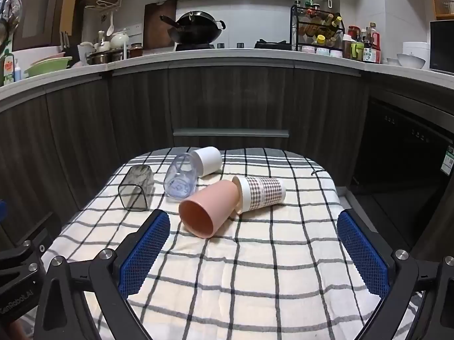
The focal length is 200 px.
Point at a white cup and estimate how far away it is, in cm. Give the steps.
Position in the image: (206, 159)
Opposite edges: (203, 148), (211, 173)
Apparent span = √((211 - 203)² + (173 - 148)²) = 26 px
True span ≈ 6.4 cm
Distance = focal length × true span / apparent span = 200 × 6.4 / 26 = 49.2 cm
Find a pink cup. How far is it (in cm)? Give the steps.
Position in the image: (206, 200)
Opposite edges: (200, 190), (222, 224)
Apparent span = √((222 - 200)² + (224 - 190)²) = 40 px
True span ≈ 6.7 cm
Distance = focal length × true span / apparent span = 200 × 6.7 / 40 = 33.5 cm
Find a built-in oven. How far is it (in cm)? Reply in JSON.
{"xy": [410, 147], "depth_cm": 60.2}
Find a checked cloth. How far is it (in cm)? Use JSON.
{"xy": [274, 284], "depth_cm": 24.0}
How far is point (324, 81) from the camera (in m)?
0.894
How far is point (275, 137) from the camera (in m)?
1.012
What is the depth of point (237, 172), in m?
0.526
